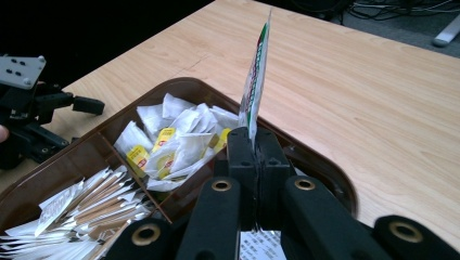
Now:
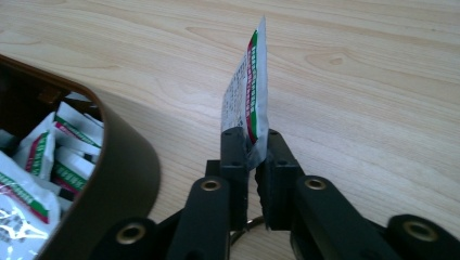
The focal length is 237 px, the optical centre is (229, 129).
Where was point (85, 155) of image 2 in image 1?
hidden
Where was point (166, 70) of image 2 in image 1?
[339, 147]
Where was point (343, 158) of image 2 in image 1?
out of view
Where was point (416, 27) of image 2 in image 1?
out of view
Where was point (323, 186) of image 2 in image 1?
on the gripper
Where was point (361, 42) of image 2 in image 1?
out of view
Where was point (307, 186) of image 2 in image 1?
on the gripper
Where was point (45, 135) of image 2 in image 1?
hidden
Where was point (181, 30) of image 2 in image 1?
[350, 118]
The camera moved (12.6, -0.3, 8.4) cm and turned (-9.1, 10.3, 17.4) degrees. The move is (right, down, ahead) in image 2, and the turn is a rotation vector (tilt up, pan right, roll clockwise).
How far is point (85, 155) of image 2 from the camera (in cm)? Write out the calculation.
Match in image 1: hidden, so can't triangulate
Depth by eye ≈ 13.8 cm
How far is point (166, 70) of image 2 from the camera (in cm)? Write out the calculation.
Match in image 1: (339, 147)
Lens distortion: small
Without the rotation = (339, 147) rotated by (9.1, -10.3, -17.4) degrees = (287, 84)
Parallax in x = 287 − 166 = 121 px
Pixels from centre = 287 − 229 = 58 px
Depth = (focal length × move right − pixels from centre × move ahead) / parallax = (237 × 12.6 − 58 × 8.4) / 121 = (2986.2 − 487.2) / 121 = 2499 / 121 = 20.7 cm
